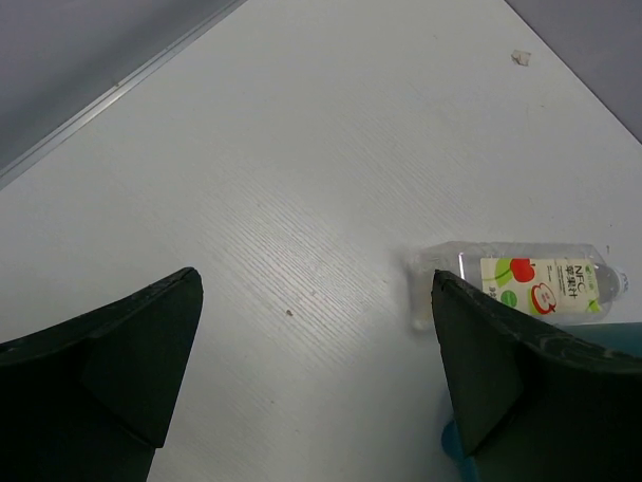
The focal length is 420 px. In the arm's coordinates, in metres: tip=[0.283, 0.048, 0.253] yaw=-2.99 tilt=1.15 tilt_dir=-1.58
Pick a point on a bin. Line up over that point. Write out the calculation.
Bin: pixel (634, 335)
Going straight down, the gripper lands at: (239, 311)
Error right in the picture ≈ 0.246 m
Error up in the picture ≈ -0.021 m
Picture right, in the arm's axes = (cos(yaw), sin(yaw)) = (cos(-2.99), sin(-2.99)) = (-0.989, -0.151)
Picture up, in the arm's axes = (-sin(yaw), cos(yaw)) = (0.151, -0.989)
Move = error right * picture right + error up * picture up = 0.246 * (-0.989, -0.151) + (-0.021) * (0.151, -0.989) = (-0.246, -0.016) m
Goal = tip + move = (0.283, 0.048) + (-0.246, -0.016) = (0.037, 0.032) m
Length of the move = sqrt((-0.246)^2 + (-0.016)^2) = 0.247 m
Lined up before the move (within 0.02 m)? 0.247 >= 0.02, so no
